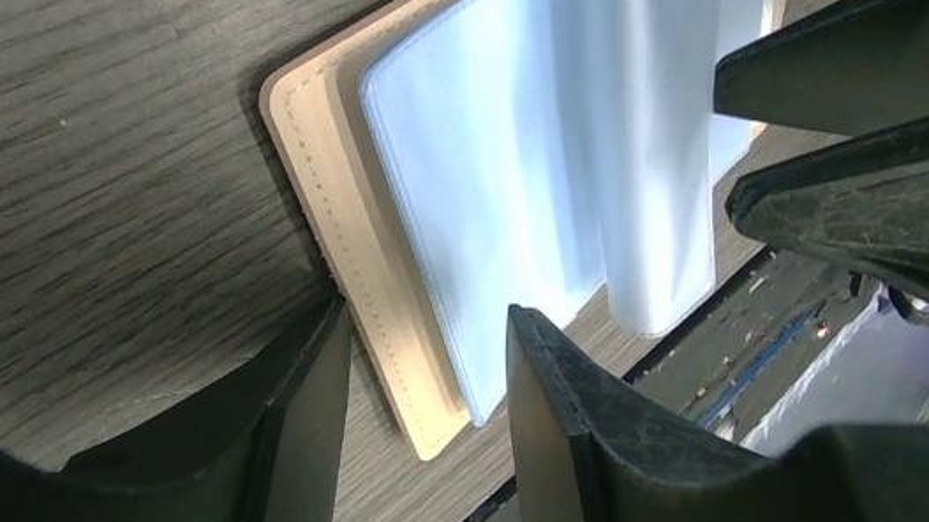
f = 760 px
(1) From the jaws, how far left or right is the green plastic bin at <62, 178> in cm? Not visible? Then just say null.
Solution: null
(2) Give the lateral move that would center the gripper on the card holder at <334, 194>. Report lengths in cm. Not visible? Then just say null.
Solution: Left: 1.5 cm.
